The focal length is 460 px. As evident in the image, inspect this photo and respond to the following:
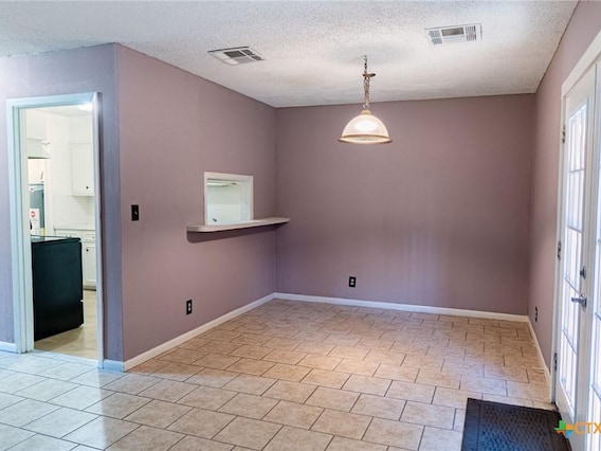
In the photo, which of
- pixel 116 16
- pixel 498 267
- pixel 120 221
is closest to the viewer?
pixel 116 16

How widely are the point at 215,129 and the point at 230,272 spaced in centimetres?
152

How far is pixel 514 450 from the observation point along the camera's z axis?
2433mm

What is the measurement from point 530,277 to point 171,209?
3.60 metres

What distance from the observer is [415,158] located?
5240mm

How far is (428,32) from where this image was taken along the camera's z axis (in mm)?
3076

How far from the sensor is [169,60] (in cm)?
381

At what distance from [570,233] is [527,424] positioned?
1.16 meters

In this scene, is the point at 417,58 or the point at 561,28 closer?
the point at 561,28

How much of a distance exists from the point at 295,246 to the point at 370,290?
1.12 m

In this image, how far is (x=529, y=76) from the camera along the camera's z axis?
4.14 metres

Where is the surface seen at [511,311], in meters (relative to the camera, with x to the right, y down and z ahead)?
(2.31, 0.94, 4.96)

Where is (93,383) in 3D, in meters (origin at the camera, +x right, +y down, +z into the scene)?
(-1.48, 1.13, 3.29)

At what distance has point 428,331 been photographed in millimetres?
4557

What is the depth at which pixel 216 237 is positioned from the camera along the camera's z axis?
4700 mm

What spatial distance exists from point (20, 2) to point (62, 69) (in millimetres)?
970

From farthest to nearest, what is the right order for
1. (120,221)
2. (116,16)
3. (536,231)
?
(536,231)
(120,221)
(116,16)

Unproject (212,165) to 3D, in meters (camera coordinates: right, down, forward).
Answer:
(-0.88, -0.60, 4.57)

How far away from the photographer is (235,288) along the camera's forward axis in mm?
5085

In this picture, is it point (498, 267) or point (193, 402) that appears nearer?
point (193, 402)

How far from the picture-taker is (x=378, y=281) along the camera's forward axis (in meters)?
5.51

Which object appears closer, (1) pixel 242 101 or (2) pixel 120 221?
(2) pixel 120 221

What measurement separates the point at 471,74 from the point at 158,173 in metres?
2.91
